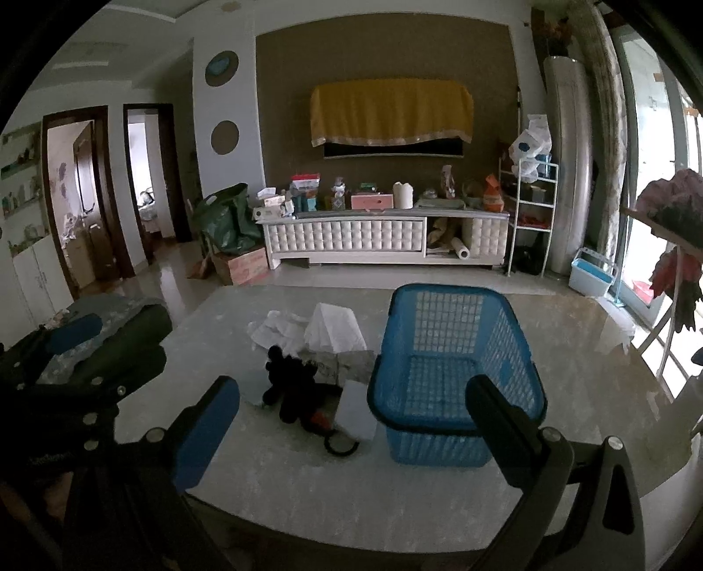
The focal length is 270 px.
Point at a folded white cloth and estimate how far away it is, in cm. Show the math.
Position in the image: (334, 327)
Edges: (306, 327), (360, 330)
Apparent span = √((360 − 306)² + (330 − 327)²) = 54 px
True span ≈ 9.0 cm
Depth = focal length × true span ÷ apparent span = 270 × 9.0 ÷ 54 = 45.0 cm
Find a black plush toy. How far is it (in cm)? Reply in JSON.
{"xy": [292, 386], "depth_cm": 31.4}
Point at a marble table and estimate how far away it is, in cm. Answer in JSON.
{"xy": [307, 483], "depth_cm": 23.6}
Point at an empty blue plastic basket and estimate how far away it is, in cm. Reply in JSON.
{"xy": [448, 369], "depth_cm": 37.8}
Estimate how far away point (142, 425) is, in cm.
27.8
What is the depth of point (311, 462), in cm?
25.9
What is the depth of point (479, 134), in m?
1.49
